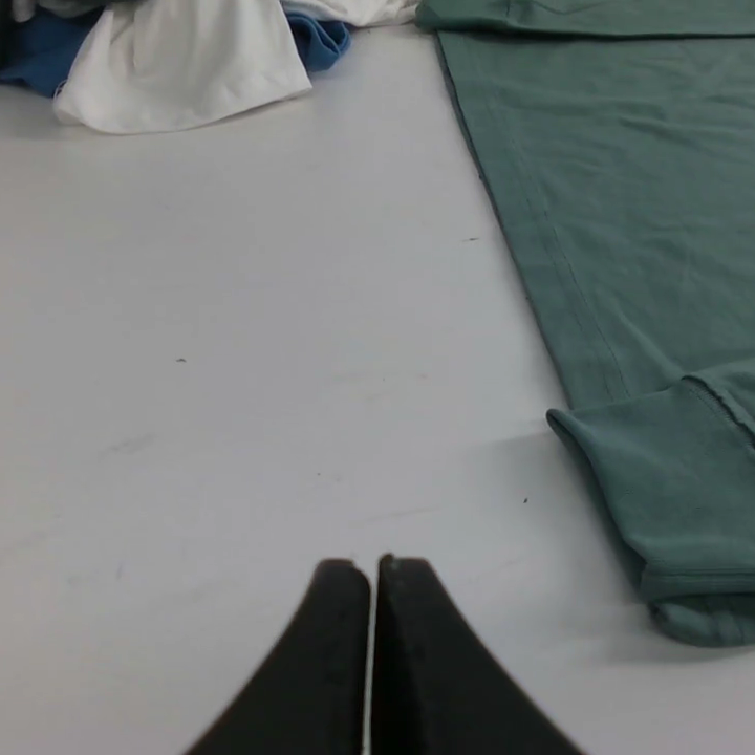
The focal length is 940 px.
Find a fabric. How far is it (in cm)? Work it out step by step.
Pixel: (187, 61)
Opposite edges: (71, 71), (298, 57)
Size in pixels = √((298 - 71)² + (71 - 57)²) = 227 px
True size ≈ 13.3 cm
Distance = focal length × true size / size in pixels = 940 × 13.3 / 227 = 55.1 cm
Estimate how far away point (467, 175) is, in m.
0.482
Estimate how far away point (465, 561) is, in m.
0.293
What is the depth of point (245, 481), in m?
0.324
